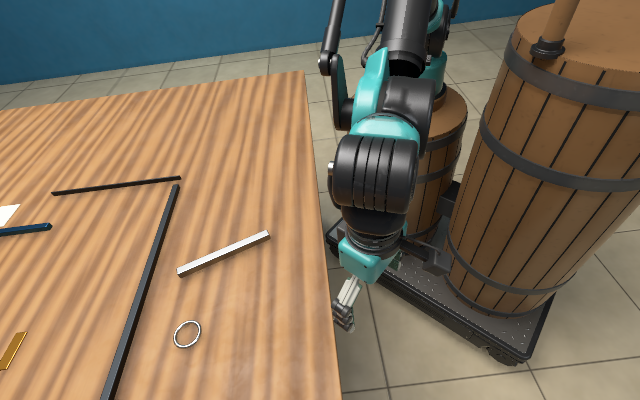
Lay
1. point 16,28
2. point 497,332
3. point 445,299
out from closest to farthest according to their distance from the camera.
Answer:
1. point 497,332
2. point 445,299
3. point 16,28

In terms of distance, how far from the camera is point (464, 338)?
115.4cm

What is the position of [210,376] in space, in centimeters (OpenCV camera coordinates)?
(-16.1, 25.9, 46.8)

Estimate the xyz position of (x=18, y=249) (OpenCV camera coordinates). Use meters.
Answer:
(-0.641, 0.105, 0.677)

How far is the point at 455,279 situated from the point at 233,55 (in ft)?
10.321

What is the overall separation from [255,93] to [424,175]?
603 millimetres

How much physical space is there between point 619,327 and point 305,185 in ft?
4.347

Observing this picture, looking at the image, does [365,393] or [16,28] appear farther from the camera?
[16,28]

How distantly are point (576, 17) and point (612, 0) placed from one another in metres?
0.132

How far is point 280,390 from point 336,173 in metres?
0.337

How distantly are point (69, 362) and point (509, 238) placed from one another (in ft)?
3.079

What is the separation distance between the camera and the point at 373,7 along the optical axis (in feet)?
10.271

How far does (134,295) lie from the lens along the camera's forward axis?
573 millimetres

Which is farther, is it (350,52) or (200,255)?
(350,52)

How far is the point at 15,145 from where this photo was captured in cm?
97.2

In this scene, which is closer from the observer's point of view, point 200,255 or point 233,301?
point 233,301

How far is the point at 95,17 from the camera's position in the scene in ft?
9.812

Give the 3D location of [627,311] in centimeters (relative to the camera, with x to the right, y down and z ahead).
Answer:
(117.1, 42.4, 121.2)

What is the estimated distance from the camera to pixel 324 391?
1.444 ft

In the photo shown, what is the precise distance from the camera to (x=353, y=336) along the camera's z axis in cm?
124.6

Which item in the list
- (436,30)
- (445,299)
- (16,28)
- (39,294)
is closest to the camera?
(39,294)

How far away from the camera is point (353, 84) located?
2.634 meters

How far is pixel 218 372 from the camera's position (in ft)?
1.543
